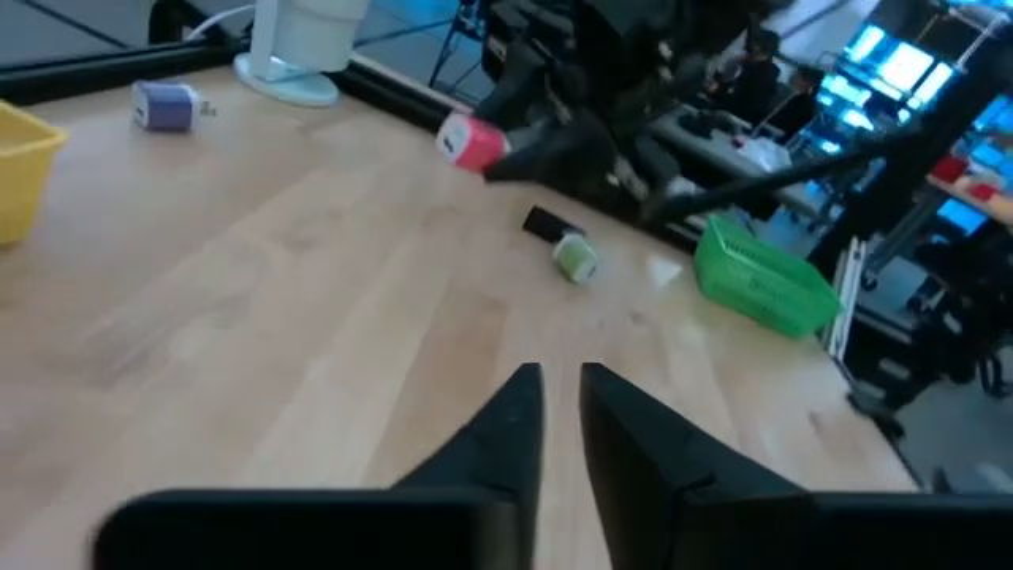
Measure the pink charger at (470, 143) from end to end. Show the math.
Real size ~ 4.0 cm
Endpoints: (440, 129), (499, 158)
Size in pixels = sqrt((499 - 440)**2 + (158 - 129)**2) = 66 px
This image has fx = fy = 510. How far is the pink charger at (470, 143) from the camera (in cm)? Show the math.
Depth = focal length * real size / size in pixels = 510 * 4.0 / 66 = 30.9 cm
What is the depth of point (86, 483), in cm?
18.1
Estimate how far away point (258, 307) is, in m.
0.28
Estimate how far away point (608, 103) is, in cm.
33.5
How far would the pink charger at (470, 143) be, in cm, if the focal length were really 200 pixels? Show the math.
Depth = focal length * real size / size in pixels = 200 * 4.0 / 66 = 12.1 cm
